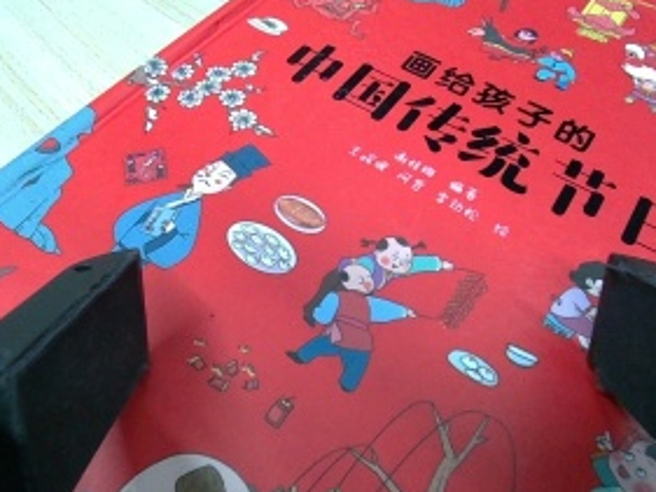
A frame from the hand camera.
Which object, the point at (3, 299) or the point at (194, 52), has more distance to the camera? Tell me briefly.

The point at (194, 52) is the more distant one.

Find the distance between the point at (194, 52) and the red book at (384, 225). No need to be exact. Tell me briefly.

approx 8 centimetres

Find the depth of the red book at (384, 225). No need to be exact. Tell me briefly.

Roughly 11 centimetres from the viewpoint.

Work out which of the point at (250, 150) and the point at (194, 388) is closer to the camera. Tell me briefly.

The point at (194, 388) sits closer.

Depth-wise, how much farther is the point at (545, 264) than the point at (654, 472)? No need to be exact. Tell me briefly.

It's 2 centimetres deeper.

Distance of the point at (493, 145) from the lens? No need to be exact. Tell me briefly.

About 13 centimetres.

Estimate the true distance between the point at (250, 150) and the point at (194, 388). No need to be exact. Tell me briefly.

approx 6 centimetres

